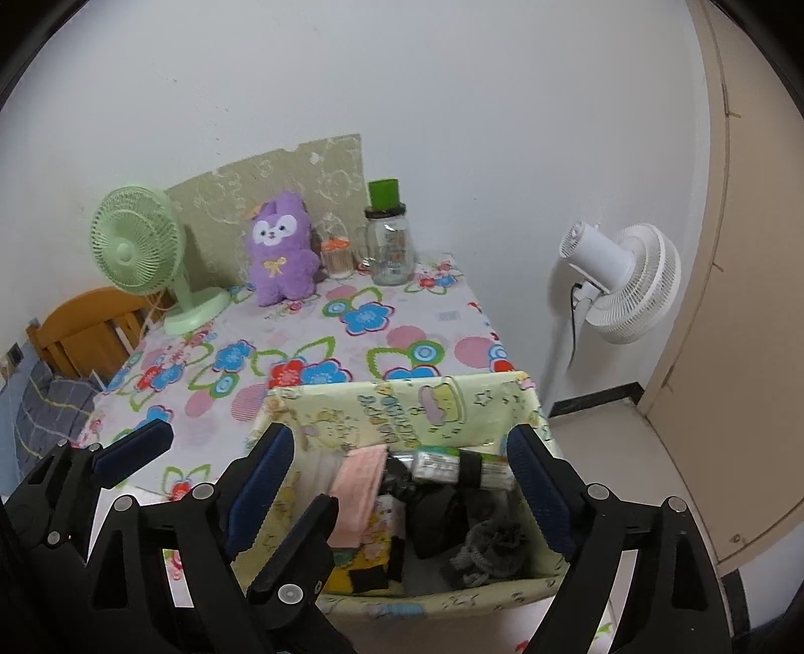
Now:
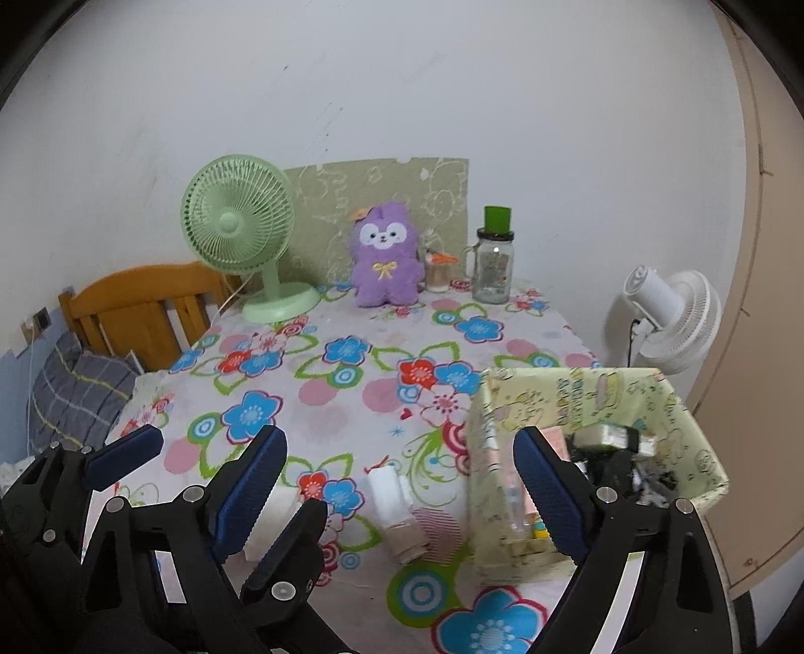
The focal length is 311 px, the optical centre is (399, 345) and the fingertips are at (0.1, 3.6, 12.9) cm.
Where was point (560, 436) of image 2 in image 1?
[376, 459]
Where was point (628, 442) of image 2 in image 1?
[460, 474]
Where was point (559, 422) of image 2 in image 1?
[385, 440]
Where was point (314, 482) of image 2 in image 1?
[181, 490]
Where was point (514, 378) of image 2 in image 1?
[302, 397]
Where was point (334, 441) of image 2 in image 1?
[201, 452]
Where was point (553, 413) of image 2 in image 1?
[372, 431]
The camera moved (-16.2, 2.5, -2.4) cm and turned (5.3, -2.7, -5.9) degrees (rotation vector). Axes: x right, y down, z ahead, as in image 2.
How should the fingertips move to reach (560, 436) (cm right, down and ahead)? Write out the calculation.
Match in image 1: (376, 459)
Lens distortion: too large to triangulate
Estimated depth ≈ 24.4 cm
Right of the camera ≈ 14.5 cm
Down from the camera ≈ 8.2 cm
From the fingertips = (right, down, depth) − fingertips = (14.5, 8.2, 24.4) − (0.1, 3.6, 12.9) = (14.4, 4.6, 11.5) cm
Between the fingers? no
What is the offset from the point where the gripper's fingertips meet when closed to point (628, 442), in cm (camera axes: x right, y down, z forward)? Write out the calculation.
Match in image 1: (460, 474)
Lens distortion: too large to triangulate
Estimated depth ≈ 20.8 cm
Right of the camera ≈ 20.2 cm
Down from the camera ≈ 8.6 cm
From the fingertips = (right, down, depth) − fingertips = (20.2, 8.6, 20.8) − (0.1, 3.6, 12.9) = (20.1, 5.0, 7.9) cm
Between the fingers? no
